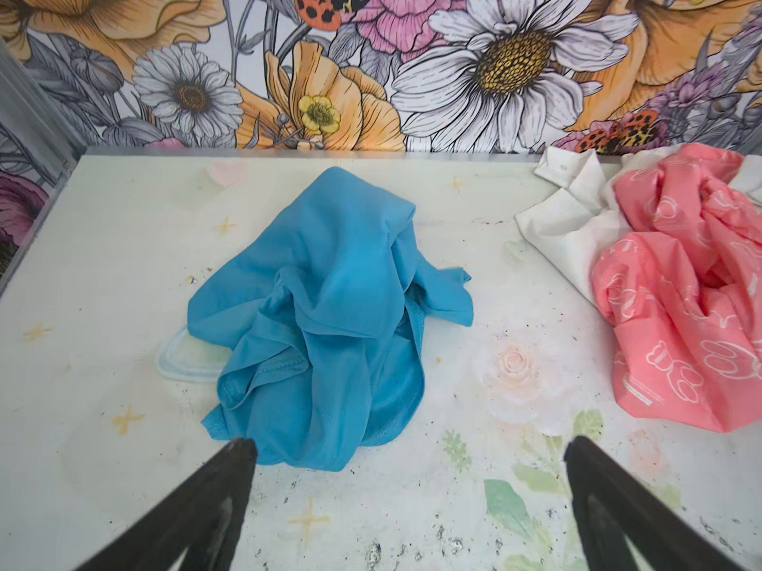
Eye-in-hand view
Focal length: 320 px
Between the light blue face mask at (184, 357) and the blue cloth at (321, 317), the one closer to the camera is the blue cloth.
